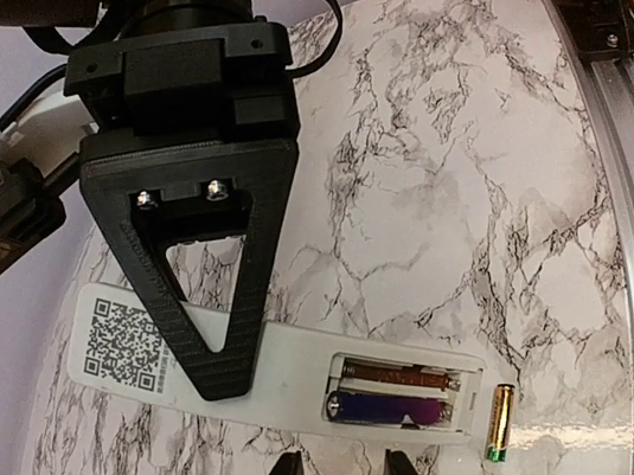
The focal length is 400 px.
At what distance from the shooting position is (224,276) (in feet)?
1.192

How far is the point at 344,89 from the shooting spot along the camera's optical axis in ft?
1.354

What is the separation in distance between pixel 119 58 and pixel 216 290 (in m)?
0.287

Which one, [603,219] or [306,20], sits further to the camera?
[306,20]

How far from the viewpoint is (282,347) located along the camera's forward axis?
4.90 inches

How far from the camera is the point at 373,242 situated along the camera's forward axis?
0.293 meters

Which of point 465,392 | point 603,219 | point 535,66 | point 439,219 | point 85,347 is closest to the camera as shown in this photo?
point 85,347

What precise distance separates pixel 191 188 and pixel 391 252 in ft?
0.638

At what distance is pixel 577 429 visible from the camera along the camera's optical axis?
161 millimetres

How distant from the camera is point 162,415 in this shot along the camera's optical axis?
320mm

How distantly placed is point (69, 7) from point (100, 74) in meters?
0.073

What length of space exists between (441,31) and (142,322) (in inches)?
16.30

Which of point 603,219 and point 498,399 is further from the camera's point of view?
point 603,219

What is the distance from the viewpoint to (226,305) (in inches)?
13.43

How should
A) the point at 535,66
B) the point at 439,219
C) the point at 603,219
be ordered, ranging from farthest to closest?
1. the point at 535,66
2. the point at 439,219
3. the point at 603,219

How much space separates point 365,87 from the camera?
0.396 m

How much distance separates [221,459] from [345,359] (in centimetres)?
20.4

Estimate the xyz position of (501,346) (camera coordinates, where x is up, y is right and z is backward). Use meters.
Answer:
(-0.062, 0.106, -0.208)

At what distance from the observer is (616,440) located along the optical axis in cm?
14.6

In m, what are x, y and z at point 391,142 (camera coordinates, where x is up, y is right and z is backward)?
(0.082, 0.064, -0.336)

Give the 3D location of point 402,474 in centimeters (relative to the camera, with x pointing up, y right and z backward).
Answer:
(-5.1, 1.8, -7.4)

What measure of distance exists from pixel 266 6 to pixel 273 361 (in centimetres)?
64.6

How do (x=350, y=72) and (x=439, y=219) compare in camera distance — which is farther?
(x=350, y=72)
